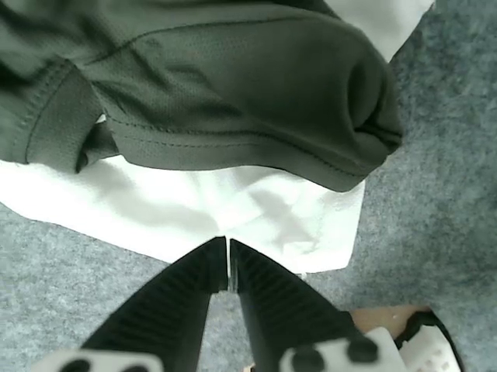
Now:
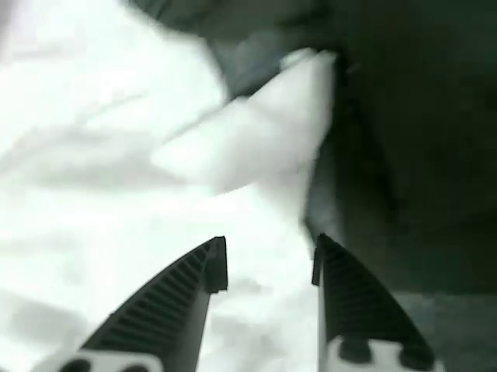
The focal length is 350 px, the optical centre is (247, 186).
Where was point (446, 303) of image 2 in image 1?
[453, 227]
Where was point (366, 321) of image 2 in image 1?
on the gripper
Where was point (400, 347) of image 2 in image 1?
on the gripper
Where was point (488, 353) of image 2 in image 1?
[466, 271]
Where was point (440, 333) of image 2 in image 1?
[437, 249]
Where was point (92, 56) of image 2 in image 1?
out of view
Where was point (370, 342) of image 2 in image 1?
on the gripper
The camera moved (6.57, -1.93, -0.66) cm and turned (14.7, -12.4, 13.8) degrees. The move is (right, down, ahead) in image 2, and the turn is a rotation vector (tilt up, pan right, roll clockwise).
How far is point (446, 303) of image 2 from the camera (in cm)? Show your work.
Match in image 1: (453, 227)
Lens distortion: small
Without the rotation = (453, 227) rotated by (-14.7, 12.4, -13.8) degrees = (604, 264)
Shift in x = 604 - 446 = 158 px
Pixels from centre = 604 - 247 = 357 px
Depth = (focal length × move right - pixels from centre × move ahead) / shift = (350 × 6.57 - 357 × (-0.66)) / 158 = (2299.5 - (-235.62)) / 158 = 2535.12 / 158 = 16.0 cm
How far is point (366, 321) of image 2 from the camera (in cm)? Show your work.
Match in image 1: it moves with the camera, so can't triangulate
Estimated depth ≈ 8.6 cm
